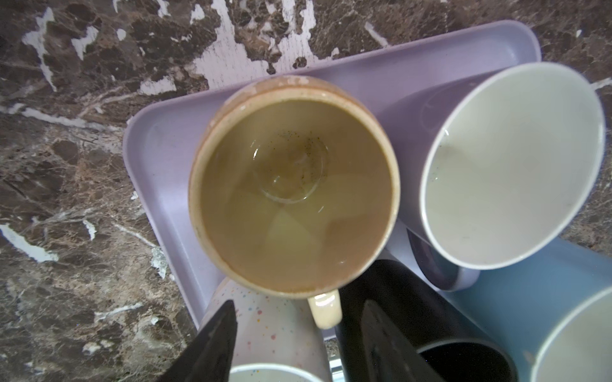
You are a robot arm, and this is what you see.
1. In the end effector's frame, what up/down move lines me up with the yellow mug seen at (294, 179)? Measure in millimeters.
24 millimeters up
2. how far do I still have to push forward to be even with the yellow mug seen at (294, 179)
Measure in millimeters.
82 millimeters
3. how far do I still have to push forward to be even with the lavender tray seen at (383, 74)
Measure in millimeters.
116 millimeters
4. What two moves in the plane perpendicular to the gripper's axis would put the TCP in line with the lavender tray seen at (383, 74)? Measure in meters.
0.066 meters right; 0.088 meters up
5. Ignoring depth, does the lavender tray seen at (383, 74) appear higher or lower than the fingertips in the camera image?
higher
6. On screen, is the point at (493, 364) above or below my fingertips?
below
